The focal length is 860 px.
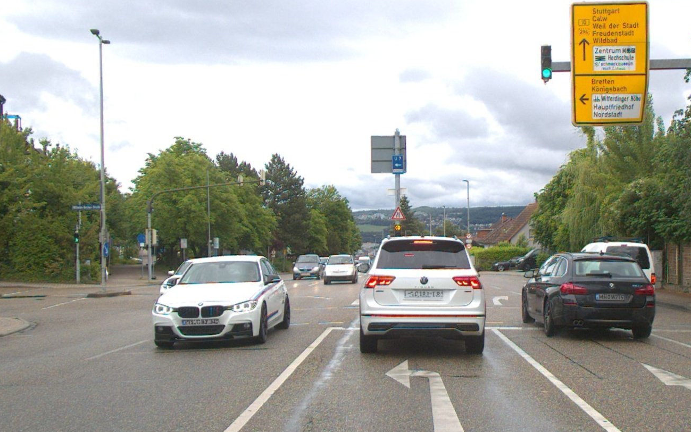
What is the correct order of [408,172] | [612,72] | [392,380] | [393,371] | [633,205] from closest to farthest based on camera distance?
[392,380]
[393,371]
[612,72]
[633,205]
[408,172]

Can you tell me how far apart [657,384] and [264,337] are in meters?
7.20

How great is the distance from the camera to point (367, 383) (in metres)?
9.53

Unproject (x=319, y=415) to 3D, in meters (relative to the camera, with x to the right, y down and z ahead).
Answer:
(-0.23, 1.70, 7.68)

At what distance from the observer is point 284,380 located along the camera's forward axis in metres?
9.78

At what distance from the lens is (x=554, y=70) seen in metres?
21.8

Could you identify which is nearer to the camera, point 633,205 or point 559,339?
point 559,339

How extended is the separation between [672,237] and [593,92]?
1083 centimetres

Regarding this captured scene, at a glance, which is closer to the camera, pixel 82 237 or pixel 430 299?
pixel 430 299

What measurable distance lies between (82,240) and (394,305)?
40354 mm

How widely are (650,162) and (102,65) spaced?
2338 cm

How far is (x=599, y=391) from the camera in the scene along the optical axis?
895 centimetres

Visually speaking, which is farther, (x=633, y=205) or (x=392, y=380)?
(x=633, y=205)

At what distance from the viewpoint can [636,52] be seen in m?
21.5

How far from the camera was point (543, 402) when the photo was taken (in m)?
8.33

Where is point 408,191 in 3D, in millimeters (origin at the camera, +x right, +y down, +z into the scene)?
(3557, -1323, 48535)

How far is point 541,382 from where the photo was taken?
31.0 feet

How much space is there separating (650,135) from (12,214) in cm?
3306

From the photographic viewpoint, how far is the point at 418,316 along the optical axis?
11525 millimetres

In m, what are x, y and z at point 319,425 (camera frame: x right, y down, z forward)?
(-0.22, 1.66, 7.13)

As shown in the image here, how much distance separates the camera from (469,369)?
35.1ft

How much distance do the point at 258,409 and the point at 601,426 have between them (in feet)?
10.3

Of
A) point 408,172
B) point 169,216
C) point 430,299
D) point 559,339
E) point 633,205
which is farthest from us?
point 169,216
